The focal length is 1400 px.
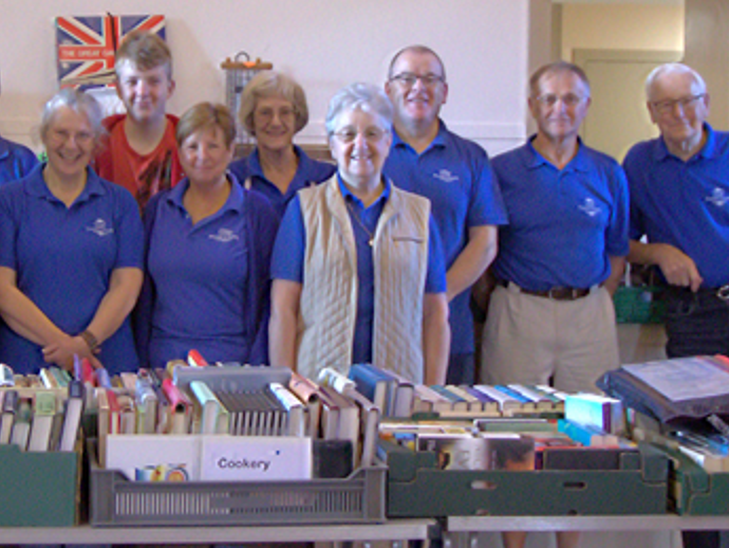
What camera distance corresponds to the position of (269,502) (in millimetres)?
2404

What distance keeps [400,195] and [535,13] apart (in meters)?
2.38

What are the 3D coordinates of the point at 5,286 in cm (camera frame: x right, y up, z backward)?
(-100, -3, -382)

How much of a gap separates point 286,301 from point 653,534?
5.62 ft

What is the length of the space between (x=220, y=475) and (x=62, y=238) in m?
1.68

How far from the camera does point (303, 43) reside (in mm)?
5804

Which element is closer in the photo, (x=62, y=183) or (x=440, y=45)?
(x=62, y=183)

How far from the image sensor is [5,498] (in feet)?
7.54

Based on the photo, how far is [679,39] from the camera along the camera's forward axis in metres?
10.1

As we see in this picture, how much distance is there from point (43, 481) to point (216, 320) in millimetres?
1645

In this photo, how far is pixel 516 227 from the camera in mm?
4441

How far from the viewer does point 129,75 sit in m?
4.21

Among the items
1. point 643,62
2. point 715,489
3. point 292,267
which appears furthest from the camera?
point 643,62

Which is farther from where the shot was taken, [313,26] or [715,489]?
[313,26]

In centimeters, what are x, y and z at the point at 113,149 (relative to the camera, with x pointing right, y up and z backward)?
(-80, 40, -444)

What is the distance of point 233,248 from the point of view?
3931 millimetres

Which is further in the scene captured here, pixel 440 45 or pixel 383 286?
pixel 440 45

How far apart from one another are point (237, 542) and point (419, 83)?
2.09 meters

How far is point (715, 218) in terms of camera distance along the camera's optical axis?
4706 millimetres

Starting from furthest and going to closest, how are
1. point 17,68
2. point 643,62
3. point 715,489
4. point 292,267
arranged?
point 643,62, point 17,68, point 292,267, point 715,489

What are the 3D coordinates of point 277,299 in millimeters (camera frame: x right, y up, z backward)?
(-236, -68, -3798)

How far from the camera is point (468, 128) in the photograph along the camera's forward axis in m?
5.97

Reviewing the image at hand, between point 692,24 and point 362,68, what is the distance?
1.84 meters
